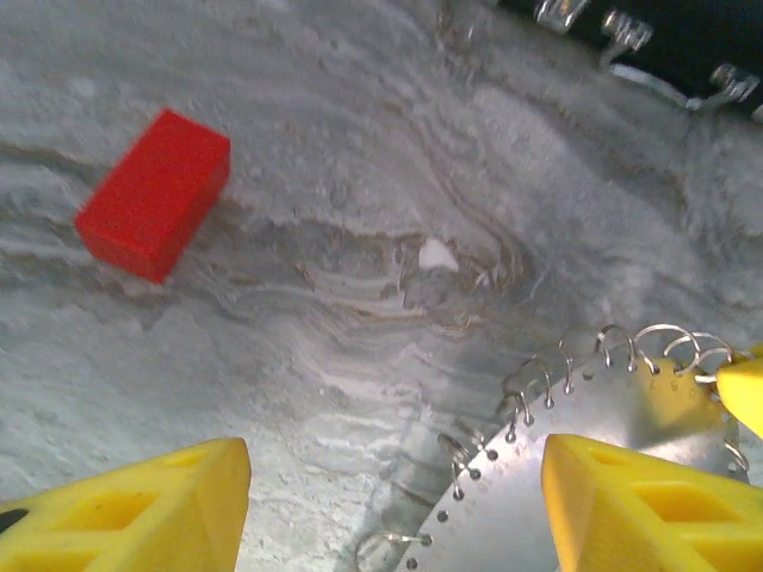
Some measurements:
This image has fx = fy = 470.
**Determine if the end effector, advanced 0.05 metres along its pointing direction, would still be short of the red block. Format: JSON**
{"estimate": true}

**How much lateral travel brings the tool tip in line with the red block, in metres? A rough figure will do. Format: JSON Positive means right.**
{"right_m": -0.09}

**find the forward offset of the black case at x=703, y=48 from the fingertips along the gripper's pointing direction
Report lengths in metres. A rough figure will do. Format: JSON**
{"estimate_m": 0.29}

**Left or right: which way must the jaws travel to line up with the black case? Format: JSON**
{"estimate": "right"}

